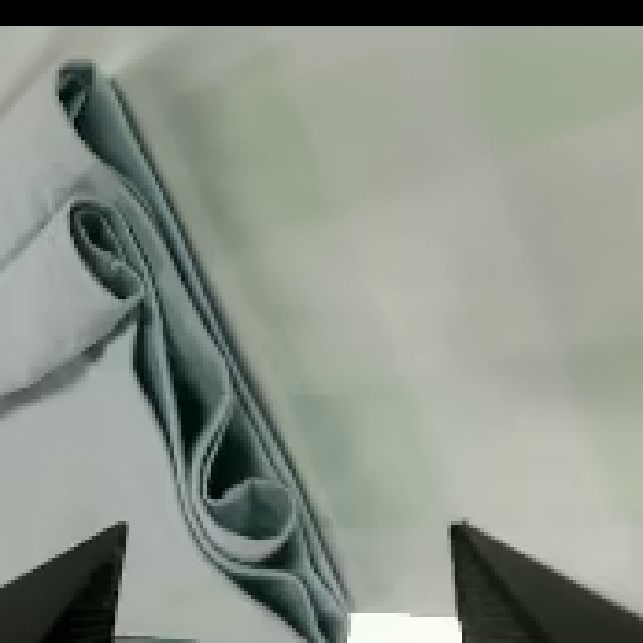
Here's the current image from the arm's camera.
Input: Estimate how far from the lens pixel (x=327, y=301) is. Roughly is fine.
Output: By my estimate, pixel (x=327, y=301) is 217 mm from the camera.
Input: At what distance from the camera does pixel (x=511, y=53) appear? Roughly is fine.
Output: The camera sees pixel (x=511, y=53) at a depth of 167 mm.
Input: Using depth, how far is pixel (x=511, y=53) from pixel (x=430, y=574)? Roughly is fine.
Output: The vector from pixel (x=511, y=53) to pixel (x=430, y=574) has a length of 137 mm.
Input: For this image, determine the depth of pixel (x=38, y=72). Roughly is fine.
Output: The camera sees pixel (x=38, y=72) at a depth of 249 mm.
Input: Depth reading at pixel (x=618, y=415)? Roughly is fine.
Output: The camera is separated from pixel (x=618, y=415) by 182 mm.
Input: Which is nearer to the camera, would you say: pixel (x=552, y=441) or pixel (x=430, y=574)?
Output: From the camera's viewpoint, the closer of pixel (x=552, y=441) and pixel (x=430, y=574) is pixel (x=552, y=441).
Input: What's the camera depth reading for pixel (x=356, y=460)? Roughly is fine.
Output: Pixel (x=356, y=460) sits 232 mm from the camera.
